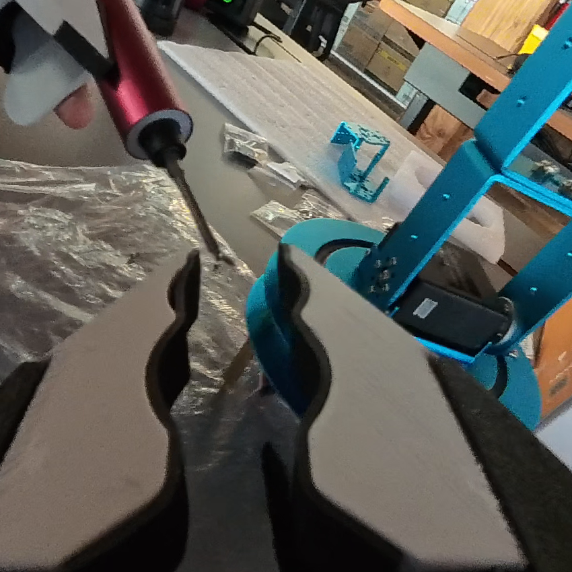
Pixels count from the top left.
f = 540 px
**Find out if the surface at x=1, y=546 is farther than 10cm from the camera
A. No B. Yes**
A. No

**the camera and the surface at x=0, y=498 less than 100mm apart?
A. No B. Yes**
B. Yes

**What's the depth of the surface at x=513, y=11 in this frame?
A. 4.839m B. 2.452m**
B. 2.452m

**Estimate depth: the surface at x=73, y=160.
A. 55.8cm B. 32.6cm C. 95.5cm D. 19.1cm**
B. 32.6cm

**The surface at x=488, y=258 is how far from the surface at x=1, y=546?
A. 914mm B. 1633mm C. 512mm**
C. 512mm

